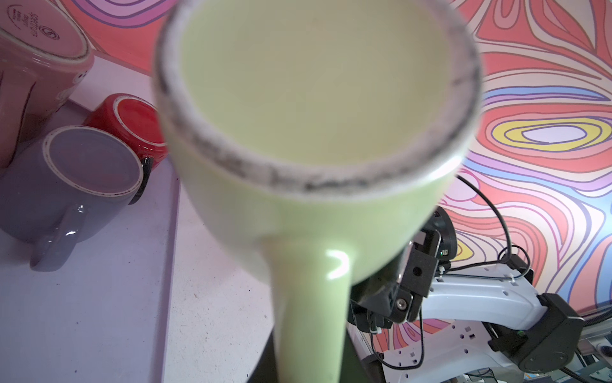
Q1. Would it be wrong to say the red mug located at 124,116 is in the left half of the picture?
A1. No

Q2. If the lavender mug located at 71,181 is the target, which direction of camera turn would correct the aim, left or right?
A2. Left

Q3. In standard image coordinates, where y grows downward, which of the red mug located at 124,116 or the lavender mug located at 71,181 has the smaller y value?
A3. The red mug

